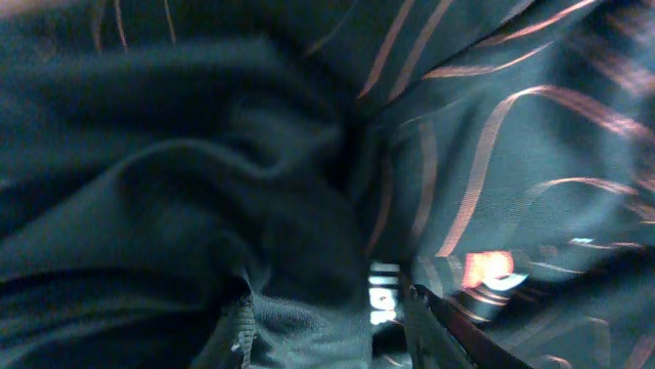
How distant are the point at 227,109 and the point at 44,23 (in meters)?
0.040

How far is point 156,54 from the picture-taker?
0.071m

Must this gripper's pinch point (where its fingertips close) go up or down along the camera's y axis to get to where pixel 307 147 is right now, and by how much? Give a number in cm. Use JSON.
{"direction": "up", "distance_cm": 4.3}

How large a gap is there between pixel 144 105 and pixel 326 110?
0.041 metres

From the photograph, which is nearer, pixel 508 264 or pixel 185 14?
pixel 185 14

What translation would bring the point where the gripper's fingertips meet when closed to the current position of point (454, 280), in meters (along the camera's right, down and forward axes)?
(0.037, -0.006, 0.001)

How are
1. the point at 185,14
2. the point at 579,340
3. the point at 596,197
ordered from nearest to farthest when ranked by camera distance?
the point at 185,14, the point at 596,197, the point at 579,340

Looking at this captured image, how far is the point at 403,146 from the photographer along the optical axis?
8.5cm

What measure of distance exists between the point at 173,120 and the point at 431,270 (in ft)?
0.257

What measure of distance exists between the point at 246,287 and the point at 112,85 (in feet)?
0.187

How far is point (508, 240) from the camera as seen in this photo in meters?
0.093

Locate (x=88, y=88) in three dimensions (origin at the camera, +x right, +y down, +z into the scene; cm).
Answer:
(-5.3, -2.1, 7.2)

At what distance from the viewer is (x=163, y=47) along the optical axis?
0.233ft

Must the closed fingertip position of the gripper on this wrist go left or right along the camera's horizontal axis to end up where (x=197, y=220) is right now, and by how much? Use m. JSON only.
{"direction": "left", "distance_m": 0.032}

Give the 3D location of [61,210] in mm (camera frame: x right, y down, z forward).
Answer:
(-63, 6, 77)

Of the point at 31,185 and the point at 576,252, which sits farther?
the point at 576,252

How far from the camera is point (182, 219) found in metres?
0.081

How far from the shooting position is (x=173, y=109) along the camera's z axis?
0.249 feet

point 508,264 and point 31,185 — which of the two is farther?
point 508,264

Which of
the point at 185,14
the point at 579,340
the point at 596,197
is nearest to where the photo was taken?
the point at 185,14

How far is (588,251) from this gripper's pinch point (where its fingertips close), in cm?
8.3

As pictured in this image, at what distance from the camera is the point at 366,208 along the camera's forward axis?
8.9cm

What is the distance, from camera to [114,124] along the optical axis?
7.6 cm

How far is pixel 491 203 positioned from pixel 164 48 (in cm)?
8.9

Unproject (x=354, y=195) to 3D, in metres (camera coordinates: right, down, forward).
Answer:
(0.006, 0.003, 0.087)

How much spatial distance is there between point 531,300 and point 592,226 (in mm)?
32

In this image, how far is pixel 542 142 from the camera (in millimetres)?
89
